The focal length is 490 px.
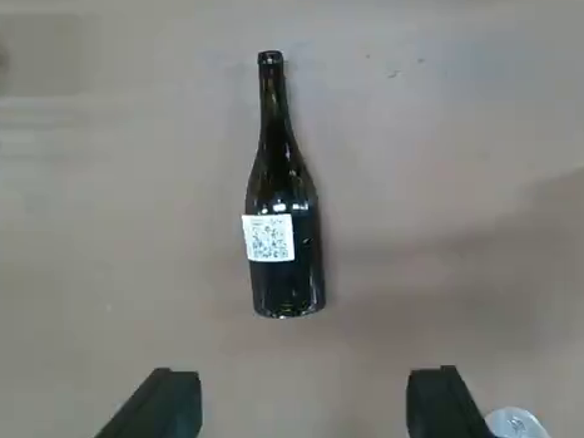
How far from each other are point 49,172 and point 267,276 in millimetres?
311

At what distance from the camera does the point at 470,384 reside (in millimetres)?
617

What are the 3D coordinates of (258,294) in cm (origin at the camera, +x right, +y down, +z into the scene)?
(-3.6, 8.4, 54.4)

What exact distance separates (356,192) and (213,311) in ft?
0.78

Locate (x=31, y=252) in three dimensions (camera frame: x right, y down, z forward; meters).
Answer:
(-0.328, 0.043, 0.644)

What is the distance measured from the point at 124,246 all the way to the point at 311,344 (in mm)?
268

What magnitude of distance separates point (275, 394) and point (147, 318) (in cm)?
19.4

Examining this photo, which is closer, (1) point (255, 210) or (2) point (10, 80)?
(1) point (255, 210)

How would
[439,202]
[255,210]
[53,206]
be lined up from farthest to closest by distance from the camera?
[53,206] → [439,202] → [255,210]

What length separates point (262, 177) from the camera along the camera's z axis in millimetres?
546

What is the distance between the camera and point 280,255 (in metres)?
0.53

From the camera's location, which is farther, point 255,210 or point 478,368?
point 478,368

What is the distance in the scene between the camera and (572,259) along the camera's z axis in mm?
579

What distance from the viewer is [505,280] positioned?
591 millimetres

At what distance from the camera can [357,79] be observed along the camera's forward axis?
57.2 centimetres

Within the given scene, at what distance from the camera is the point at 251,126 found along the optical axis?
0.59m

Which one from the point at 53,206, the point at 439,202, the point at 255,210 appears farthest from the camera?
the point at 53,206

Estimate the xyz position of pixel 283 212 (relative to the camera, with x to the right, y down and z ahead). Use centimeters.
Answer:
(-0.8, -0.7, 52.8)

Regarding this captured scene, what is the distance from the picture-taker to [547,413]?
0.61 metres

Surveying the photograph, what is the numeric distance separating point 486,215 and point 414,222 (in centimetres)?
9.1

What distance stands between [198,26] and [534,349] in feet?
1.90

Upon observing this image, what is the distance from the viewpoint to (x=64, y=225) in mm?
634
